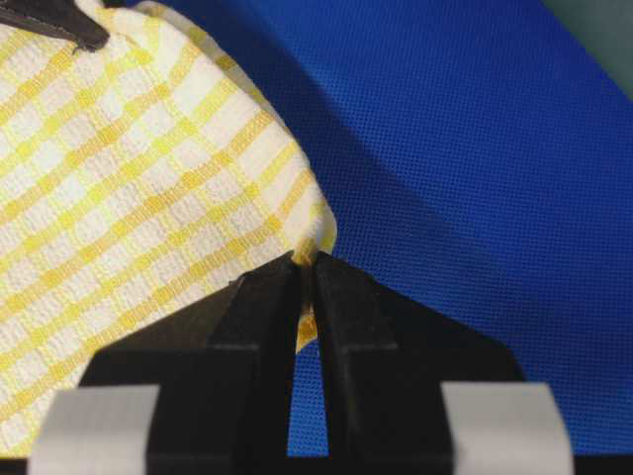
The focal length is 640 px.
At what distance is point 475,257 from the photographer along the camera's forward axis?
207 mm

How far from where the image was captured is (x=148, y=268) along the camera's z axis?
0.632 feet

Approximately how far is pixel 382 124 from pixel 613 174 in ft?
0.256

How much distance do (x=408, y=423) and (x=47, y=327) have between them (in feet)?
0.493

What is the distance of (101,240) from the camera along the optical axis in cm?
19.5

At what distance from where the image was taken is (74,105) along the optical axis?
0.198m

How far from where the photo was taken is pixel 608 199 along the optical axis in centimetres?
21.0

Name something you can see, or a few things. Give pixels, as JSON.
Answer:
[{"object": "hem", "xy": [304, 253]}]

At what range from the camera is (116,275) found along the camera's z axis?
0.193 meters

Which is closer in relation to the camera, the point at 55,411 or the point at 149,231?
the point at 55,411

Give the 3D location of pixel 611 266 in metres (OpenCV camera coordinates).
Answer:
(0.095, 0.006, 0.205)

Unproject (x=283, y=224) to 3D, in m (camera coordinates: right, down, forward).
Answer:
(-0.009, -0.007, 0.190)

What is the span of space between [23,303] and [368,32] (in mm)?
145

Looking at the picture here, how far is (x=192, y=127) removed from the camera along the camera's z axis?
0.194 meters

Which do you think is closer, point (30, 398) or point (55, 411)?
point (55, 411)

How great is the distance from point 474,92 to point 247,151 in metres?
0.084

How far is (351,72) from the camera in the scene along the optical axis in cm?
22.3

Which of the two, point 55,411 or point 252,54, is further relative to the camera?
point 252,54
